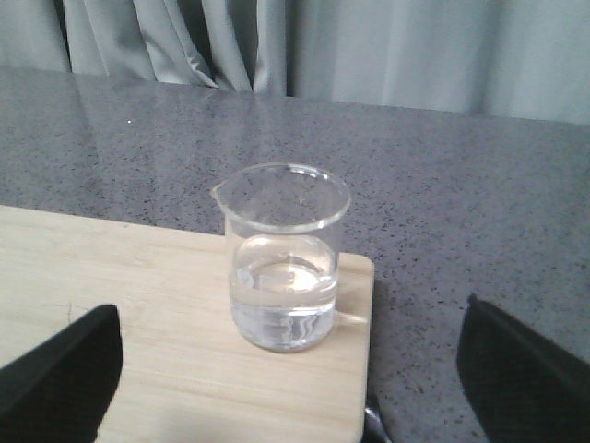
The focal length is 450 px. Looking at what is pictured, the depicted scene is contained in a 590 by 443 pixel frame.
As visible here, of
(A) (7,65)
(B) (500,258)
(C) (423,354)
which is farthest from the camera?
(A) (7,65)

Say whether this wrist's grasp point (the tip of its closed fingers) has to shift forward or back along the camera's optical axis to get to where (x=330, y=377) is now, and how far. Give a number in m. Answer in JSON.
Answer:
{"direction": "forward", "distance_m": 0.051}

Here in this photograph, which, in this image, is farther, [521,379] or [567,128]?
[567,128]

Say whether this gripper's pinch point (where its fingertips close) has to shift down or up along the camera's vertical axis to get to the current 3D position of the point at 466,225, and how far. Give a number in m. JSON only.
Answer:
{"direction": "up", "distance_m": 0.023}

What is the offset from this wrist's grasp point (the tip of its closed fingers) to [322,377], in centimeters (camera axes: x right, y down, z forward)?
(0.8, 2.9, 5.1)

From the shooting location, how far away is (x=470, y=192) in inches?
13.28

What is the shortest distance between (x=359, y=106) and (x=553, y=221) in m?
0.258

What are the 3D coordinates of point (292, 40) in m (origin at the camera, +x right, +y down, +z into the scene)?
(-0.006, -0.196, 0.520)

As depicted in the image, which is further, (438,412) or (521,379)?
(438,412)

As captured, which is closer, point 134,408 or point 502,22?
point 134,408

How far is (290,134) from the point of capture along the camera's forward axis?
42.8 cm

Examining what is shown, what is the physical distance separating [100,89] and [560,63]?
500 millimetres

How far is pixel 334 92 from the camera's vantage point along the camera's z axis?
0.541 metres

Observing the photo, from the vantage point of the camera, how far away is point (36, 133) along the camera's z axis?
0.409 meters

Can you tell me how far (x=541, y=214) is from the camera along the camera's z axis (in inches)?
12.27

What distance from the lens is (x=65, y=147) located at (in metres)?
0.385

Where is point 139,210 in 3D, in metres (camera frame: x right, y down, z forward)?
(-0.105, 0.000, 0.300)

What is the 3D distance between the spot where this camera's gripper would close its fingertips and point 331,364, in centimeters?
6.3

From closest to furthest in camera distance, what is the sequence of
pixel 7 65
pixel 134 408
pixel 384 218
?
pixel 134 408
pixel 384 218
pixel 7 65

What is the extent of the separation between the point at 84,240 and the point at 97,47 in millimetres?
407

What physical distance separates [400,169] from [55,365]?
12.50 inches

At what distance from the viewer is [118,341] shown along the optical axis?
0.351 feet

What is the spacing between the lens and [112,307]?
4.29 inches

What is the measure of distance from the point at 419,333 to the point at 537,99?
376mm

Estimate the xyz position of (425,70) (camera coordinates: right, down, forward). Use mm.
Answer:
(136, -151, 485)

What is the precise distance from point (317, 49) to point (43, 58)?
0.355 meters

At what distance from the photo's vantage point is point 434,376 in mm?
192
